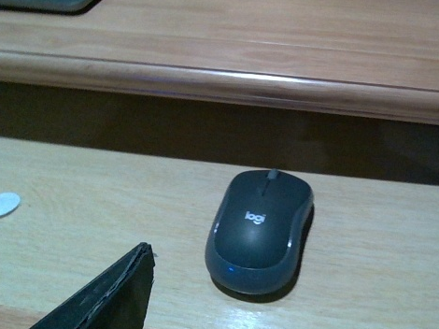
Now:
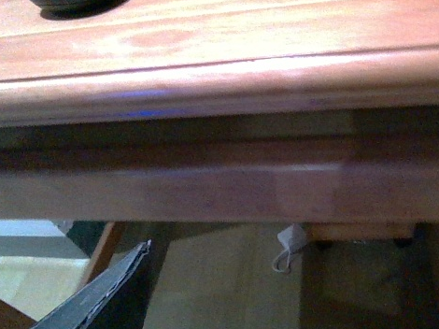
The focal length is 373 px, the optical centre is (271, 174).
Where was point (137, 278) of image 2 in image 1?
on the gripper
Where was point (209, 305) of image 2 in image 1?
hidden
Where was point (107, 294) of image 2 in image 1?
on the gripper
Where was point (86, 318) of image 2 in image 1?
on the gripper
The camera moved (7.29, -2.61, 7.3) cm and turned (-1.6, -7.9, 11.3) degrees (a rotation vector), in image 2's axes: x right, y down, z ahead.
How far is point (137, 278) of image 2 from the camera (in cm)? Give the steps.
Same point in image 1: it moves with the camera, so can't triangulate
Estimated depth ≈ 8.9 cm
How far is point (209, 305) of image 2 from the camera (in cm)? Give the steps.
Same point in image 1: hidden, so can't triangulate
Estimated depth ≈ 85.1 cm
